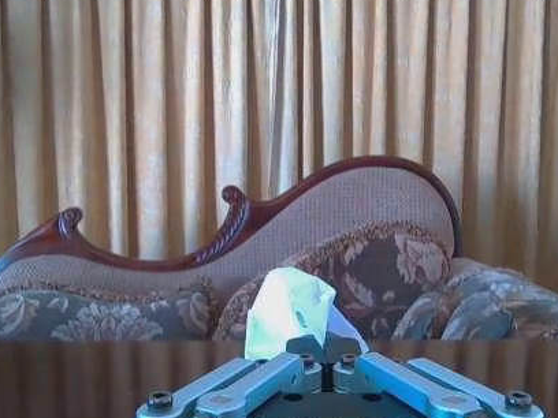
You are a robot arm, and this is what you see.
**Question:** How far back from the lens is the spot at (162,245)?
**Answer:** Roughly 7.8 feet.

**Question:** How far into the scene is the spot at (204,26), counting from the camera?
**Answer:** Roughly 7.7 feet.

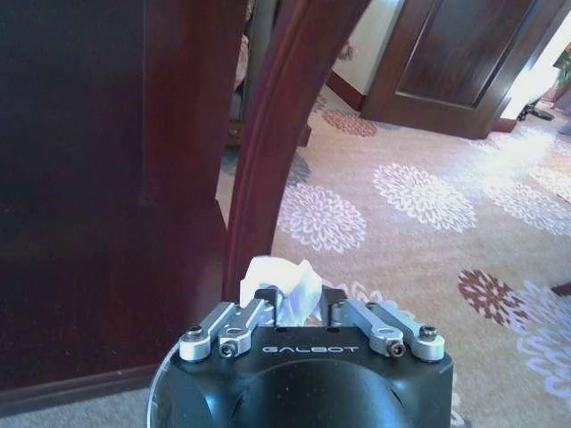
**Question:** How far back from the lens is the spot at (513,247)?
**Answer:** Roughly 4.1 feet.

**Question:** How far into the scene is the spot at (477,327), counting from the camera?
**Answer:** Roughly 3.0 feet.

